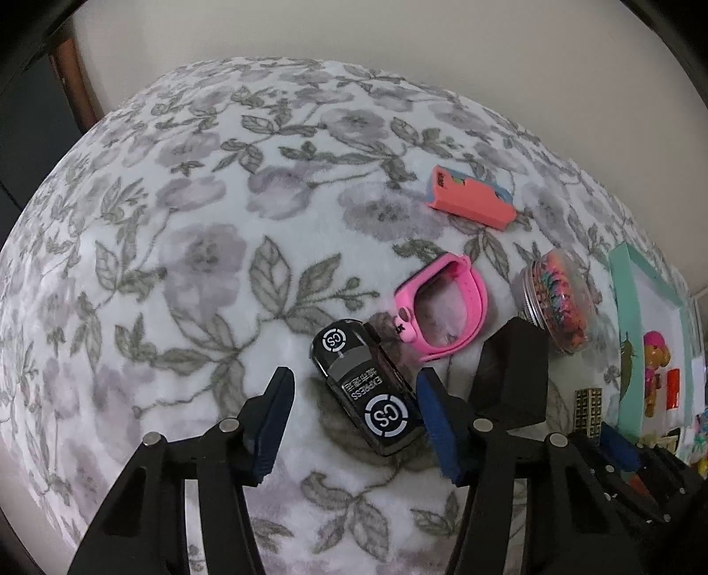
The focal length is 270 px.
Compute the depth of the black toy car at (365, 389) in camera coordinates. Answer in cm. Leave out the unit.

11.5

Camera-to-surface at (133, 294) range in cm? Leave out the unit.

14.2

So how far away from us is the black box at (513, 376) in this picture in cm? Leave out the unit.

10.7

Is the surface at (304, 328) in excess of 28 cm from the lens?

No

what is distance between the surface at (175, 123) and the black box at (513, 376)
Answer in cm. Leave out the unit.

39.8

